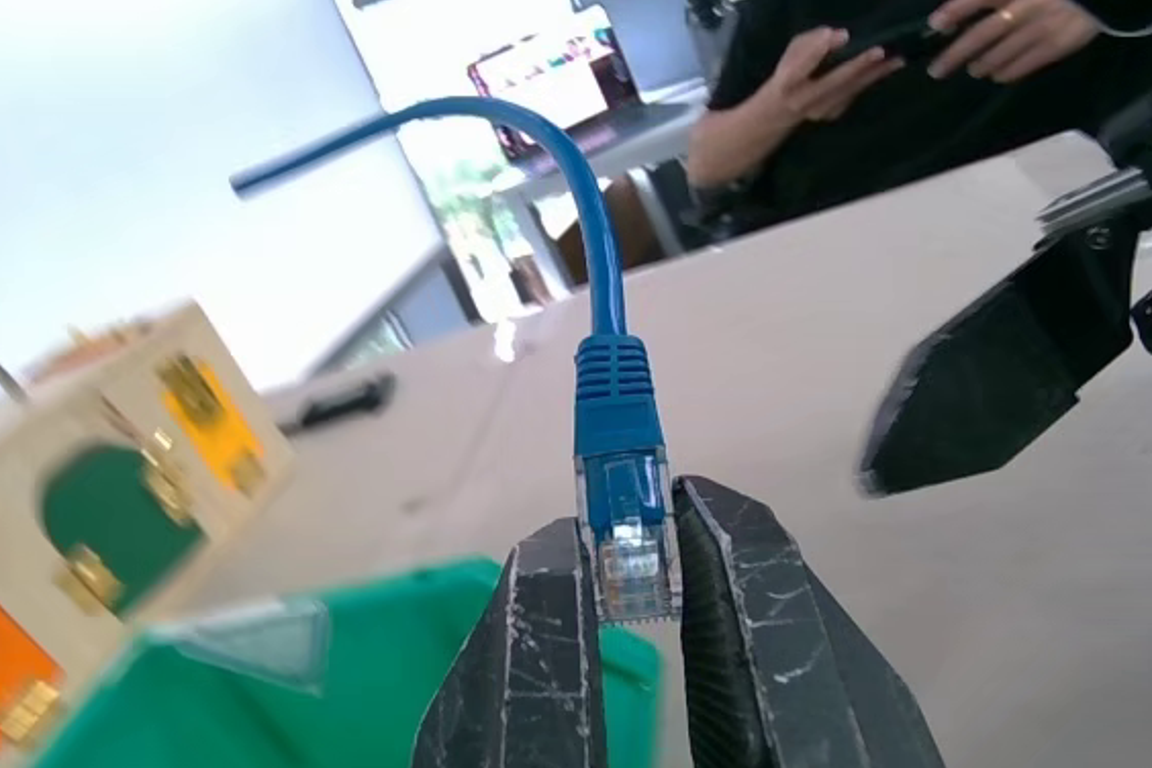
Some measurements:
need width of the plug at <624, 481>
1.1 cm

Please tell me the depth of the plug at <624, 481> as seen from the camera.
9.4 cm

